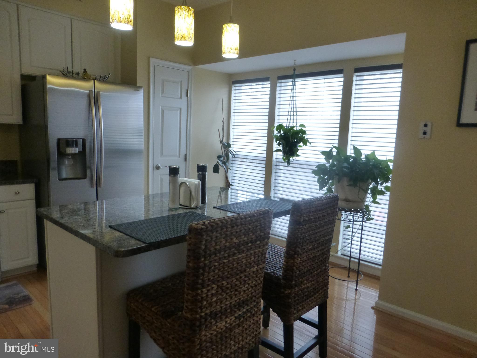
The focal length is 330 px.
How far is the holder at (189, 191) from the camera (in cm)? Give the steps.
Opposite edges: (189, 178), (189, 208)
True size ≈ 17.8 cm
Apparent size = 208 − 178 = 30 px
Distance = focal length × true size / apparent size = 330 × 17.8 / 30 = 195.8 cm
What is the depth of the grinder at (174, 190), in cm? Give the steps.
Opposite edges: (174, 165), (173, 209)
True size ≈ 25.1 cm
Apparent size = √((174 − 173)² + (209 − 165)²) = 44 px
Distance = focal length × true size / apparent size = 330 × 25.1 / 44 = 188.2 cm
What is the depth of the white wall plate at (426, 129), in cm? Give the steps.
Opposite edges: (426, 121), (425, 138)
True size ≈ 12.0 cm
Apparent size = √((426 − 425)² + (138 − 121)²) = 17 px
Distance = focal length × true size / apparent size = 330 × 12.0 / 17 = 232.9 cm
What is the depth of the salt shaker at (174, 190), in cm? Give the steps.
Opposite edges: (174, 165), (173, 209)
True size ≈ 25.0 cm
Apparent size = √((174 − 173)² + (209 − 165)²) = 44 px
Distance = focal length × true size / apparent size = 330 × 25.0 / 44 = 187.5 cm
